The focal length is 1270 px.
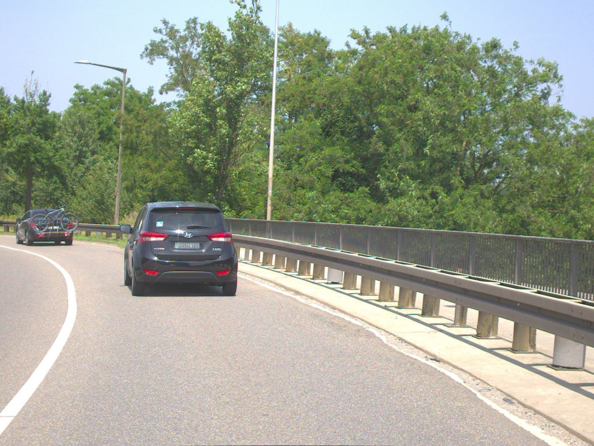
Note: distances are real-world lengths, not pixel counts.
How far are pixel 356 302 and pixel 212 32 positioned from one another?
37.3 m

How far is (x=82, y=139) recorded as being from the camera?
7005cm

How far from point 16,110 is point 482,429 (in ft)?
203

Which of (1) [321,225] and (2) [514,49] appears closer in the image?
(1) [321,225]

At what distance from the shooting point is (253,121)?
49.3m

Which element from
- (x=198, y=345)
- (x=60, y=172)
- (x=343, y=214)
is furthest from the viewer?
(x=60, y=172)

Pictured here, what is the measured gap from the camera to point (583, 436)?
8.38 metres

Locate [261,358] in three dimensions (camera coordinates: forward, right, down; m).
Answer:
(12.70, -0.35, 1.34)

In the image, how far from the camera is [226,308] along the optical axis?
18.9 meters

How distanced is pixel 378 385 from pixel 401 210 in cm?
2963

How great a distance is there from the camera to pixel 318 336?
15234 millimetres

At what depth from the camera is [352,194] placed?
42.7 meters

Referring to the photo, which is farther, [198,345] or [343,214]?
[343,214]

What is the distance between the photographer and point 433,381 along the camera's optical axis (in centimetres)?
1111

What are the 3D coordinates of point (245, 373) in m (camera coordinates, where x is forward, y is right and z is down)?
(11.58, -0.46, 1.36)

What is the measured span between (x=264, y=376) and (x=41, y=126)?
192 ft

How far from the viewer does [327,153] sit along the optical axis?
43.4m

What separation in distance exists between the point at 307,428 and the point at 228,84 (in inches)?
1929

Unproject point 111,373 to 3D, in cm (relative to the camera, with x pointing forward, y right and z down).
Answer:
(1141, -167, 134)

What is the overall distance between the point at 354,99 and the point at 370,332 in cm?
2909

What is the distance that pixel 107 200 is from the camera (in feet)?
247

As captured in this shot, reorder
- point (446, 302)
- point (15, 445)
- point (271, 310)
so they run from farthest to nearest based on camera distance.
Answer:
point (271, 310) > point (446, 302) > point (15, 445)

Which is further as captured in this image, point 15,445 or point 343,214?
point 343,214
